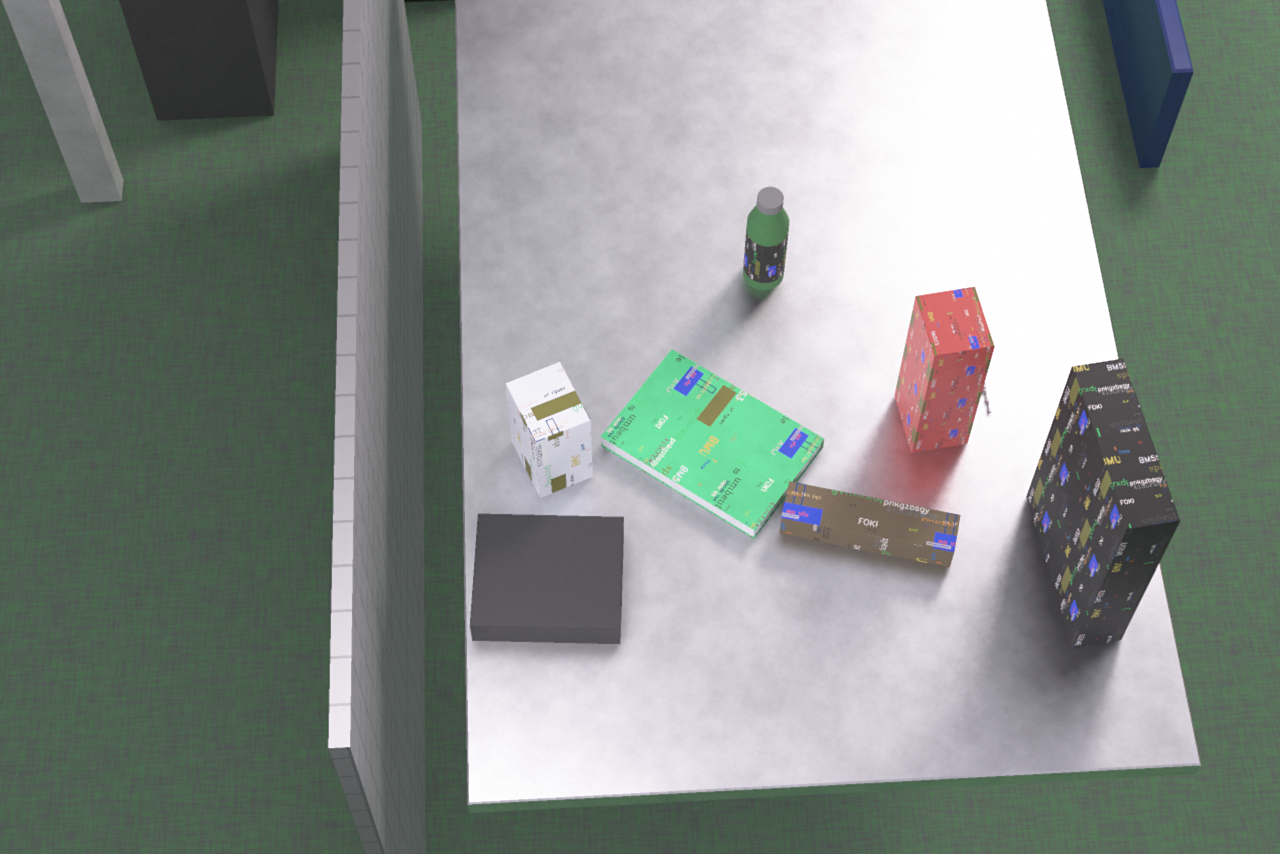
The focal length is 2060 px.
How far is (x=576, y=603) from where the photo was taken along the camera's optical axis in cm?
217.8

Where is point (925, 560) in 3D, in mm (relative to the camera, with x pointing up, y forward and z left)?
(-145, 2241, -310)

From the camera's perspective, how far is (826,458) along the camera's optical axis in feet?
7.582

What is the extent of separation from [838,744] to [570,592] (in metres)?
0.322

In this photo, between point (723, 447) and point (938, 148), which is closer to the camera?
point (723, 447)

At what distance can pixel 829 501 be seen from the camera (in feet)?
7.350

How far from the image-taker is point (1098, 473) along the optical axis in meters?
2.014

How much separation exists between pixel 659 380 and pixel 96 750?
39.37 inches

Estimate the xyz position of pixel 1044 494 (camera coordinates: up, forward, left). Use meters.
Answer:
(-0.072, 2.212, -0.434)

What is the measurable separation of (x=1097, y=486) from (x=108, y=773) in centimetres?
143.3

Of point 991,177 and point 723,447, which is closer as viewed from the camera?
point 723,447

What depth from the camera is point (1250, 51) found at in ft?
11.115

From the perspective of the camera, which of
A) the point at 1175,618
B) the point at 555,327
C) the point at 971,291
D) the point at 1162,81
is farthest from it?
the point at 1162,81

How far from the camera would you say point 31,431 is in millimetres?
3024

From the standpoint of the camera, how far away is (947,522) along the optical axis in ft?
7.308

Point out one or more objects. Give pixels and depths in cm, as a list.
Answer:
- box (943, 368): 216.2 cm

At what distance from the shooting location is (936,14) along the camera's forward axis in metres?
2.636

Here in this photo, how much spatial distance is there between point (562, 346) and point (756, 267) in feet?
0.796
